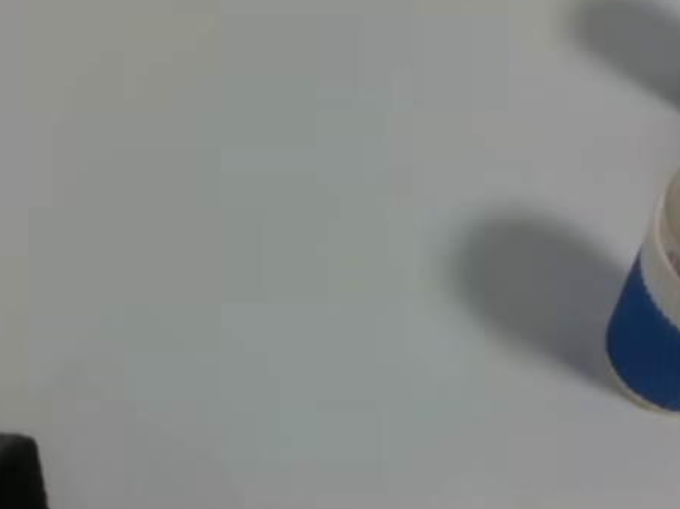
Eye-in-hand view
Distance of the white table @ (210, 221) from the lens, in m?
0.498 metres.

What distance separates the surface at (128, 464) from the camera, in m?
0.413 metres.

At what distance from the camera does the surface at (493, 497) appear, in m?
0.409 metres.

